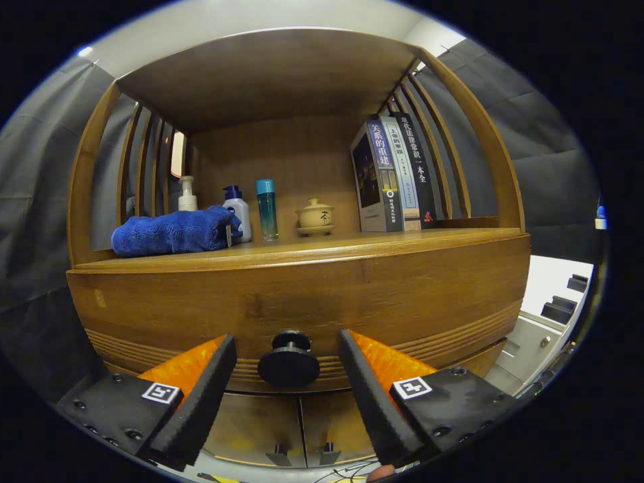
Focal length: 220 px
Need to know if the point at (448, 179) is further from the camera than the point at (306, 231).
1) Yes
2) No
2
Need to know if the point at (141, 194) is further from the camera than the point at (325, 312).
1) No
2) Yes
2
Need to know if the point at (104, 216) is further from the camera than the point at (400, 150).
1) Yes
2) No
1
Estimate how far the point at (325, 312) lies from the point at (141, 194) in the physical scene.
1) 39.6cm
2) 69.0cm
1
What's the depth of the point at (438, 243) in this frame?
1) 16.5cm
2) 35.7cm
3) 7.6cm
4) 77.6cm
1
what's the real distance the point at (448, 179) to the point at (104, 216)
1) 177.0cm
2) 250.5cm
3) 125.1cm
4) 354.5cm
3
